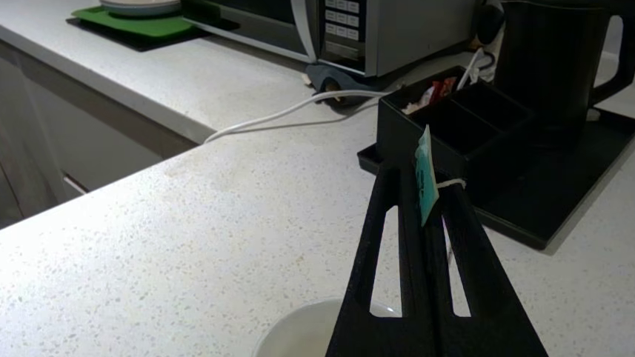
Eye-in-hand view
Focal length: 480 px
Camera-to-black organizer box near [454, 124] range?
~53.6 centimeters
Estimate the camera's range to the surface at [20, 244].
~47.9 centimeters
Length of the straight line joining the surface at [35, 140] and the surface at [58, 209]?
~103.1 centimeters
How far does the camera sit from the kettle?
~54.6 centimeters
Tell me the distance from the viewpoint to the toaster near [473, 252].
I can't tell, because I don't see any toaster.
